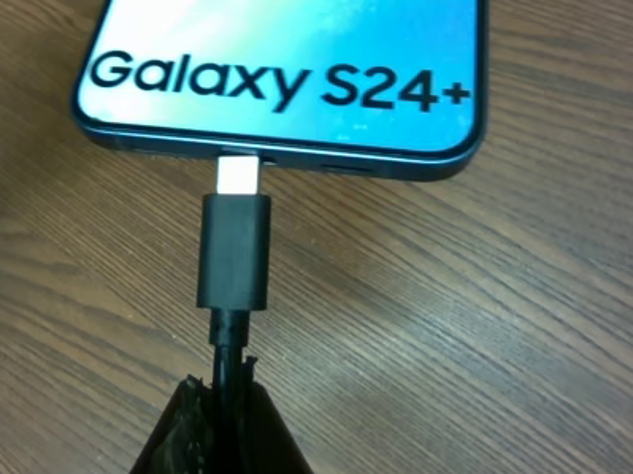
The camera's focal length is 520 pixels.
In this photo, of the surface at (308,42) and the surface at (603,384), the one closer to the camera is the surface at (308,42).
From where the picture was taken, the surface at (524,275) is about 30cm away.
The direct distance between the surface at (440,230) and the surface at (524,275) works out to 5cm.
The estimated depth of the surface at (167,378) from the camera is 30cm.
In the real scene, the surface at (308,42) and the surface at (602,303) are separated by 25cm, point to point.
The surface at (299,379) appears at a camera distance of 29cm.
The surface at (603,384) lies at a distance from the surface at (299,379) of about 15cm.
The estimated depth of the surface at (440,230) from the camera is 31cm.
